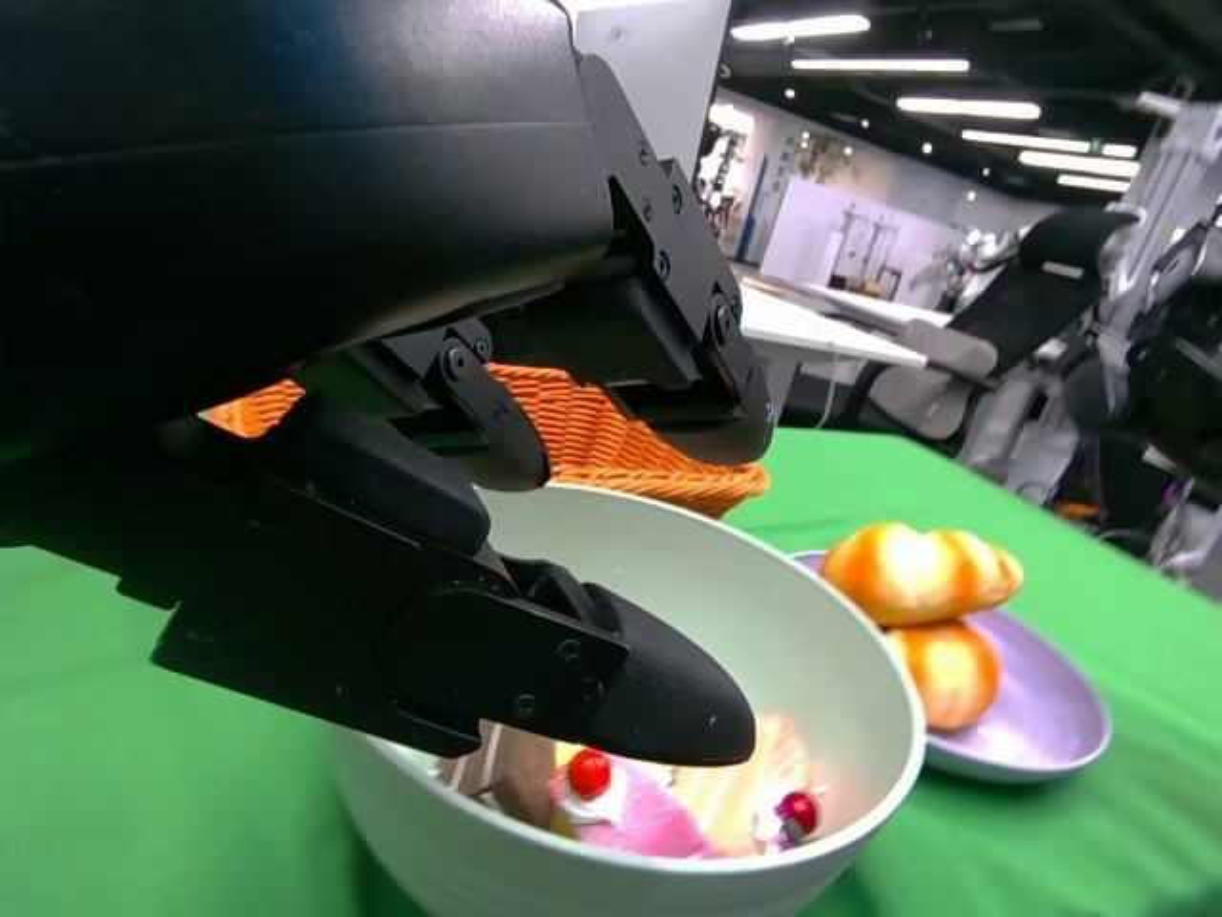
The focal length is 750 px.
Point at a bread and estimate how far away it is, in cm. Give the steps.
Pixel: (905, 577)
Opposite edges: (922, 533), (922, 623)
Size in pixels = 623 - 533 = 90 px
Real size ≈ 4.7 cm
Depth = focal length * real size / size in pixels = 750 * 4.7 / 90 = 39.2 cm
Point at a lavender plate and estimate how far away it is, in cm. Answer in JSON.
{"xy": [1045, 726], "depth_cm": 41.6}
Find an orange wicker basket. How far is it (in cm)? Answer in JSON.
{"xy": [596, 447], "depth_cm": 56.3}
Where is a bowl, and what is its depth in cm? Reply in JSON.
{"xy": [804, 654], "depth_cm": 31.1}
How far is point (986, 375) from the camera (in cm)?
189.0
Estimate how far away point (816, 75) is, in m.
5.33
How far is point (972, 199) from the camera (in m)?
5.56
